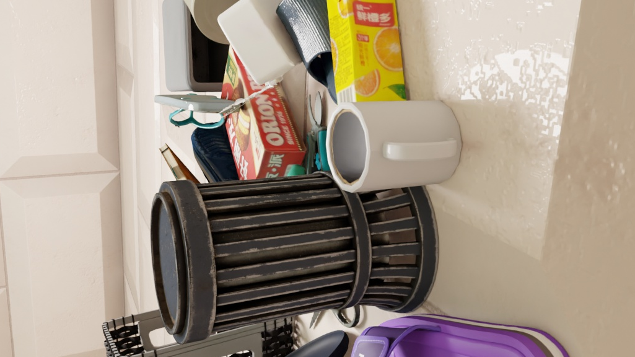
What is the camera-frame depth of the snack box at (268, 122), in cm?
80.7
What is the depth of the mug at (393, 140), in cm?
47.3
